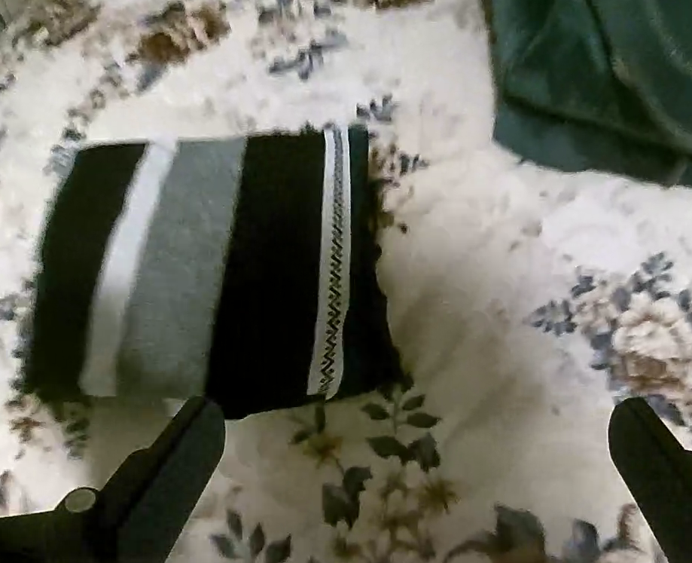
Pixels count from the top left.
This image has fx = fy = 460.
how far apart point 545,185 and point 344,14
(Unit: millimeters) 340 millimeters.
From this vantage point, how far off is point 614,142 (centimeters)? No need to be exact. 39 centimeters.
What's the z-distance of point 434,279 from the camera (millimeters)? 360 millimeters.
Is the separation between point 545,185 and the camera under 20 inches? Yes.
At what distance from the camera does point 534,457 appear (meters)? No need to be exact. 0.29 meters.
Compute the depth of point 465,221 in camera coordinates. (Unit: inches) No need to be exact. 15 inches.
